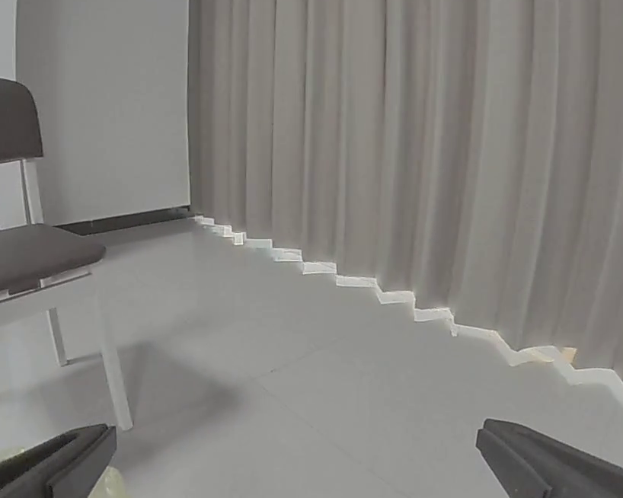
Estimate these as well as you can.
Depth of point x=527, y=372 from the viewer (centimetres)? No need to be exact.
108 centimetres
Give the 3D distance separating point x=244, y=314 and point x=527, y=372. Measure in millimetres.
955 millimetres
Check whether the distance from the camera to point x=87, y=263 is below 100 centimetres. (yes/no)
yes
